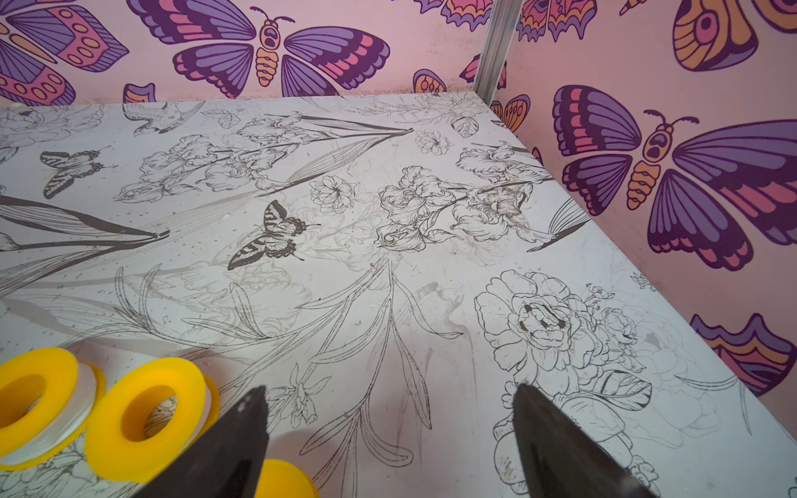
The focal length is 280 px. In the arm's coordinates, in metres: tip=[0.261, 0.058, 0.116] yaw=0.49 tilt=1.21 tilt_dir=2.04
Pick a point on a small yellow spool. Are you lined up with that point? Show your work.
Small yellow spool: at (283, 481)
Going straight down, the gripper lands at: (383, 458)
Gap right in the picture ≈ -0.052 m
Gap up in the picture ≈ -0.013 m
Picture right, in the arm's axes = (cos(yaw), sin(yaw)) = (cos(0.49), sin(0.49)) = (0.882, 0.471)
Picture up, in the arm's axes = (-sin(yaw), cos(yaw)) = (-0.471, 0.882)
Move = gap right × picture right + gap up × picture up = -0.052 × (0.882, 0.471) + (-0.013) × (-0.471, 0.882) = (-0.040, -0.036) m
Goal = tip + move = (0.261, 0.058) + (-0.040, -0.036) = (0.221, 0.022) m
Distance to move = √((-0.040)² + (-0.036)²) = 0.054 m
Lined up (within 0.02 m)? 0.054 ≥ 0.02, so no
